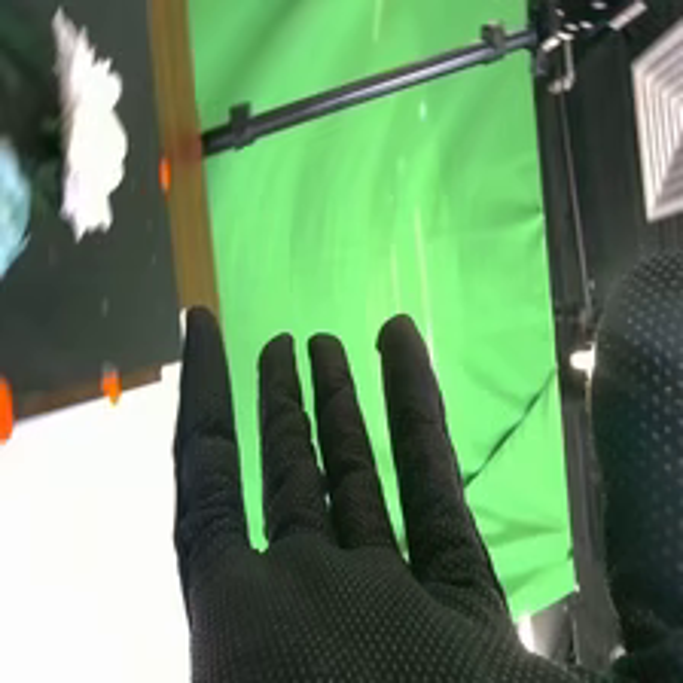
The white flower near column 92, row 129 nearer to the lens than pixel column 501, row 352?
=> Yes.
